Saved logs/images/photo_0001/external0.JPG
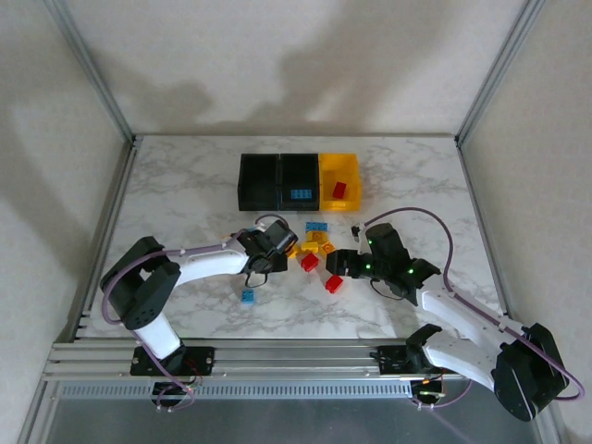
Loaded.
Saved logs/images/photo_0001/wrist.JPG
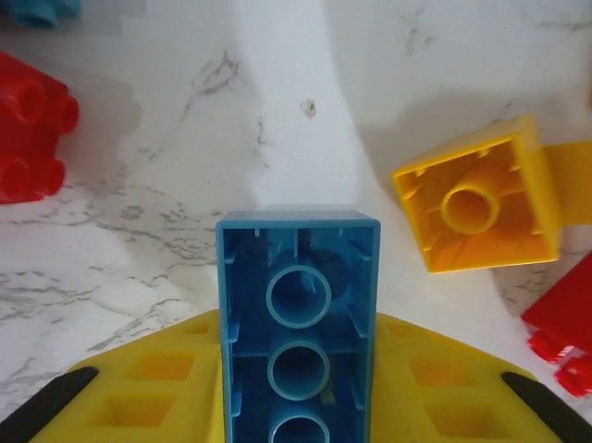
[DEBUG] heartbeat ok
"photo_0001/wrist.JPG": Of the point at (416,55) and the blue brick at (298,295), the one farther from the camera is the point at (416,55).
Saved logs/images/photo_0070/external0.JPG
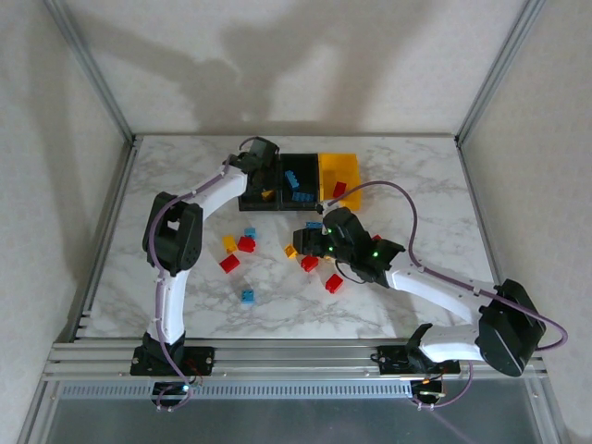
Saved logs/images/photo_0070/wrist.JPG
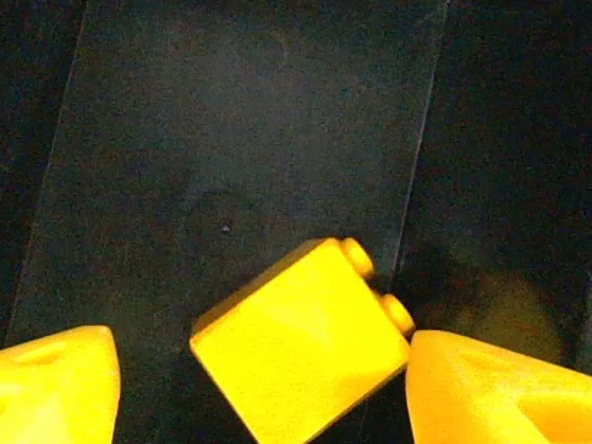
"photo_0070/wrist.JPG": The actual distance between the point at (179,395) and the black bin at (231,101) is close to 8.0 cm.
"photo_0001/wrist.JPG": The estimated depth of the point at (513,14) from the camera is 10.7 cm.
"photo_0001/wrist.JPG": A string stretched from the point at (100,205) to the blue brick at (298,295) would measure 6.0 cm.
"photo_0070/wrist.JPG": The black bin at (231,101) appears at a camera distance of 15.1 cm.
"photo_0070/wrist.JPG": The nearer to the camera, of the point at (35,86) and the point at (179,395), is the point at (35,86).
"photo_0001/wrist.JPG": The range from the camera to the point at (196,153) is 10.0 cm.
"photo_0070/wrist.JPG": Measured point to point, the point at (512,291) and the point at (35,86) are 10.9 cm apart.
